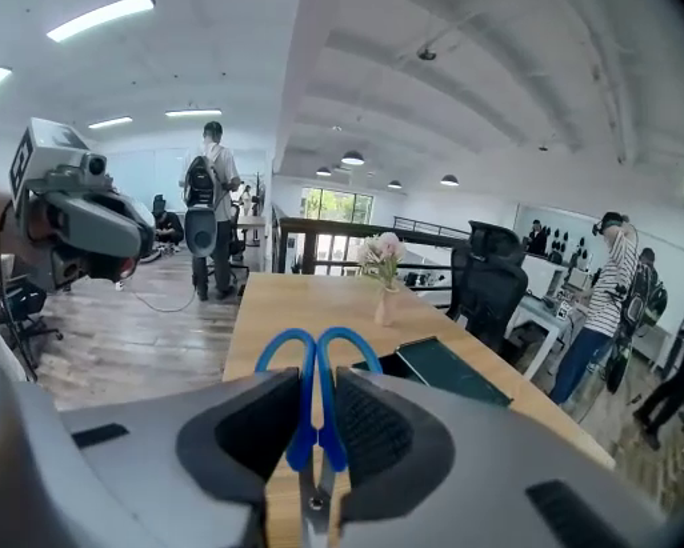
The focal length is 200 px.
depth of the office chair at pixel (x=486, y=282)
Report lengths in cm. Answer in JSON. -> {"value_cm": 92.8}
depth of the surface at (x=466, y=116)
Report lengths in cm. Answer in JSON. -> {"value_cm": 348.8}
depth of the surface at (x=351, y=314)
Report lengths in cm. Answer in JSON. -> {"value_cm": 71.1}
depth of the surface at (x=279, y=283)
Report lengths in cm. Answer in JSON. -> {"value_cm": 84.9}
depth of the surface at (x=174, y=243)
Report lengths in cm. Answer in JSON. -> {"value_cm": 323.6}
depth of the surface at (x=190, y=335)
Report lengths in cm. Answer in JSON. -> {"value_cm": 140.1}
